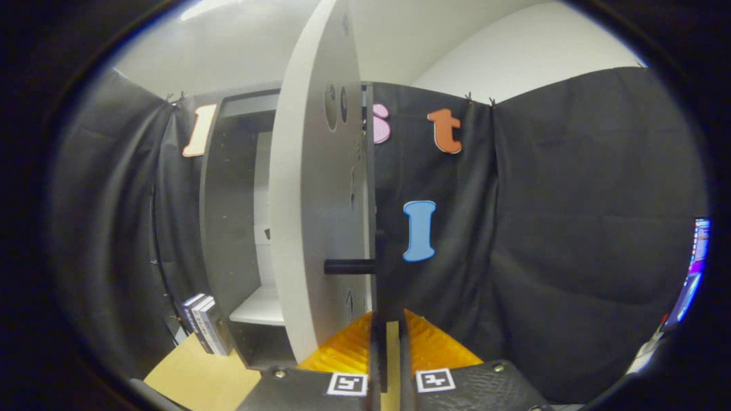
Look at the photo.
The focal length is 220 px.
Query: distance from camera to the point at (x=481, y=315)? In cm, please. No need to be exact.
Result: Around 87 centimeters
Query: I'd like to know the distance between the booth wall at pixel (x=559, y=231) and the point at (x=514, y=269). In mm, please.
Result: Around 281 millimeters
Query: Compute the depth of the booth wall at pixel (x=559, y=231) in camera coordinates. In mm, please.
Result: Around 590 millimeters
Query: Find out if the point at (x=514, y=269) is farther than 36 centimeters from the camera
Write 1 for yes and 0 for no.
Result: 1
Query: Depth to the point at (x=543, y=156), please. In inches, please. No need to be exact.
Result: Around 27 inches
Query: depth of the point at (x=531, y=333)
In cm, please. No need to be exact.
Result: Around 58 centimeters
